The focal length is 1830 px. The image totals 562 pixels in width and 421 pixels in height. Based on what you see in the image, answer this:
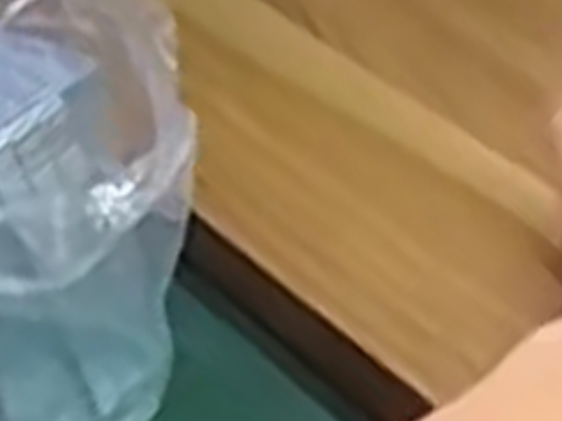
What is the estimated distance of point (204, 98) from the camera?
0.549 meters

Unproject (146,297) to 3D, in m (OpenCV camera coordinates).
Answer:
(-0.040, 0.026, 0.562)

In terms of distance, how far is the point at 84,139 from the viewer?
508mm

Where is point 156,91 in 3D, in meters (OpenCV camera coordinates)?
(-0.033, -0.032, 0.497)

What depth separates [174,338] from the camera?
1.870ft

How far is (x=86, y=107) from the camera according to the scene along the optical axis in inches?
20.10

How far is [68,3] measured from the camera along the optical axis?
1.714 feet

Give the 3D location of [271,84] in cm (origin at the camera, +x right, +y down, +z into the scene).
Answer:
(-0.3, -3.8, 55.2)

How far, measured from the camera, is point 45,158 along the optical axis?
0.502m

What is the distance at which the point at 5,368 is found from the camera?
530 millimetres

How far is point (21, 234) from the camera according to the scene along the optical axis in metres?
0.490

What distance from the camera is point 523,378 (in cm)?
40.4

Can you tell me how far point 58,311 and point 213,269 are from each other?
5.8cm
